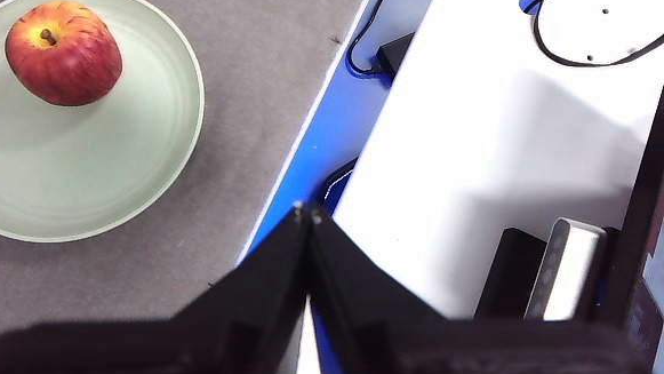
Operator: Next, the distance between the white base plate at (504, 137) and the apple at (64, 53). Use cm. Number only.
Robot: 33.6
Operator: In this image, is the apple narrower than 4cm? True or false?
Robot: false
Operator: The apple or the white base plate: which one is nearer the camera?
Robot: apple
